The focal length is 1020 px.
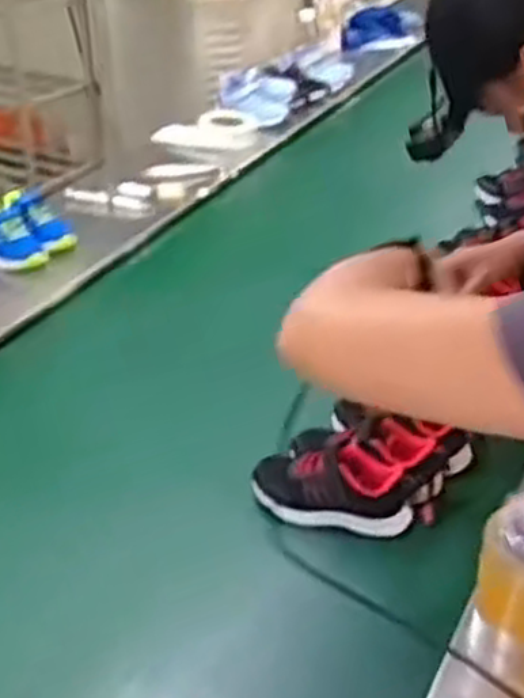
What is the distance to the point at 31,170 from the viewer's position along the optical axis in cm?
245.4

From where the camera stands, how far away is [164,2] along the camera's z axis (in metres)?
2.344

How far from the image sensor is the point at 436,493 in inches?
45.72

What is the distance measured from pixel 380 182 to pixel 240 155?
28.7 cm

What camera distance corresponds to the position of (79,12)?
2.642 m

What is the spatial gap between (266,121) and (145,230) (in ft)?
1.298

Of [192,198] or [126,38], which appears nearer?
[192,198]

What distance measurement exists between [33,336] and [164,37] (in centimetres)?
118.3

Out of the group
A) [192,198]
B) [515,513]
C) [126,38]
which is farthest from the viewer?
[126,38]

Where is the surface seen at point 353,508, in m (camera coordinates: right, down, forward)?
(0.101, 0.176, 1.110)

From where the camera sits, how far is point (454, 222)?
1912 mm

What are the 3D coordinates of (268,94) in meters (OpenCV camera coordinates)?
(0.015, -0.517, 2.096)

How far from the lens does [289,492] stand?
1.124 metres

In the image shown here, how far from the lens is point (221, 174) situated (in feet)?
6.626

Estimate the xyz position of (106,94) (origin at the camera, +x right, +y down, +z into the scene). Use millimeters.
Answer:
(-369, -610, 2506)

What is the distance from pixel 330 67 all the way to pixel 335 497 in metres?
1.453

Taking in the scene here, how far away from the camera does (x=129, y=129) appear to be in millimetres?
2504

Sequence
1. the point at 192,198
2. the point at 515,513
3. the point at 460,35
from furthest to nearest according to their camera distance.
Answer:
the point at 192,198 → the point at 460,35 → the point at 515,513

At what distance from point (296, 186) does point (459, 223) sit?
1.406 feet

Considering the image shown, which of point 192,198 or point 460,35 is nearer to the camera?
point 460,35

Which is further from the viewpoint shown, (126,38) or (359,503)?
(126,38)

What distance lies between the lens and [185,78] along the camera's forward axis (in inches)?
94.88

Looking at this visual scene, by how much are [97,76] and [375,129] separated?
0.760 metres
